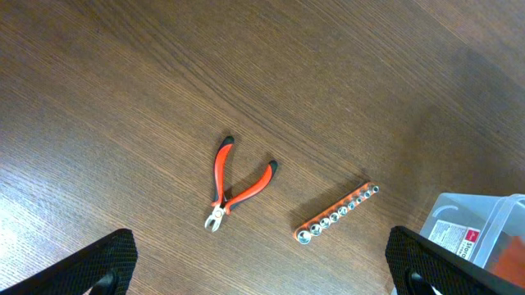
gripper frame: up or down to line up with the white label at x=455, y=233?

Move down.

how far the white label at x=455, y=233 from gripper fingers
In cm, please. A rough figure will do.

Around 31 centimeters, I'd say.

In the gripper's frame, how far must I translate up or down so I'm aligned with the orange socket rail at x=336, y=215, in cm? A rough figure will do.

Move the gripper 14 centimeters down.

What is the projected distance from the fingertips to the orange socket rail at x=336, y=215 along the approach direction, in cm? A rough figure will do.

Around 19 centimeters forward.

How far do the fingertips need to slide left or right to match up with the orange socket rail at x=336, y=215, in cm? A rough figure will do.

About 9 centimeters right, I think.

